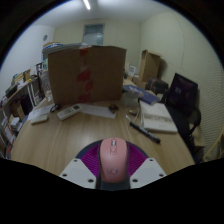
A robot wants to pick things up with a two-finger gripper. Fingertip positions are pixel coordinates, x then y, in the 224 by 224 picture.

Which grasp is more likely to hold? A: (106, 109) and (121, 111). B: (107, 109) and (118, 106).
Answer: B

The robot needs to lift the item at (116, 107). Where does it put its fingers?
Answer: [[106, 107], [120, 108]]

